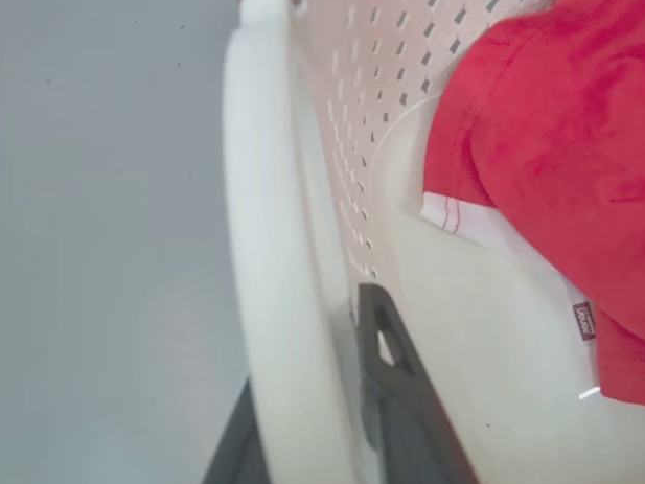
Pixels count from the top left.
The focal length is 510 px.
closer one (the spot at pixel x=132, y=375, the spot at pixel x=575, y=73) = spot at pixel x=575, y=73
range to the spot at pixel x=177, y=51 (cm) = 38
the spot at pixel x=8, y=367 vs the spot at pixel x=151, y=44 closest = spot at pixel x=8, y=367
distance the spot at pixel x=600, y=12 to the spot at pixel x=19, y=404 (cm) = 35
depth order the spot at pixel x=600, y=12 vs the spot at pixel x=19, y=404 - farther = spot at pixel x=19, y=404
